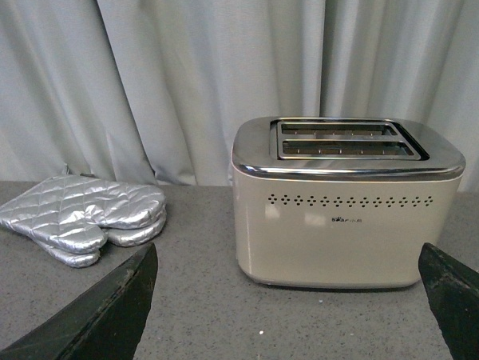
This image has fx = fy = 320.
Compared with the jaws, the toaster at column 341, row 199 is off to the right.
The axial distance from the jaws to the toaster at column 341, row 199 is 19.8 centimetres.
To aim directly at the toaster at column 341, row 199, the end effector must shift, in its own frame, down.
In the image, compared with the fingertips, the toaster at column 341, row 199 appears higher.
